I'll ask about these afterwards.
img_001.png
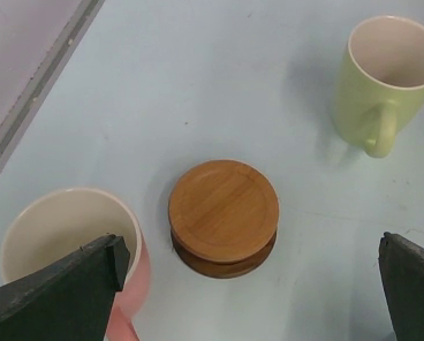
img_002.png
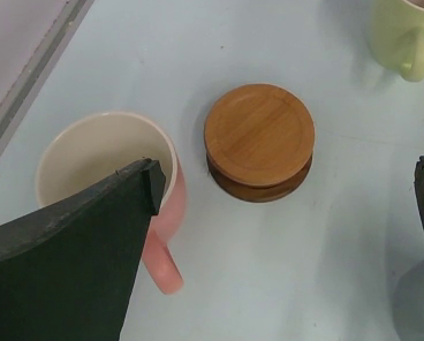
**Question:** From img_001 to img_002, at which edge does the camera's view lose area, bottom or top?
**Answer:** Top.

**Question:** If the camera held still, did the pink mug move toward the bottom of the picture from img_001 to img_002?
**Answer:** No.

